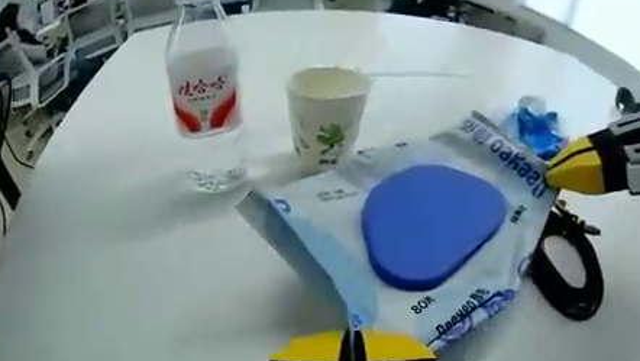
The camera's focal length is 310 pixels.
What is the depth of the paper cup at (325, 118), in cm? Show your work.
Real span ≈ 5.8 cm
Opposite edges: (290, 118), (361, 118)
Span in the image = 361 - 290 = 71 px
Distance = focal length × real span / span in the image = 310 × 5.8 / 71 = 25.3 cm
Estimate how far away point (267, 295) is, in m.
0.191
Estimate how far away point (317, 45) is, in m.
0.567
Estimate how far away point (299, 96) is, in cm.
22.1
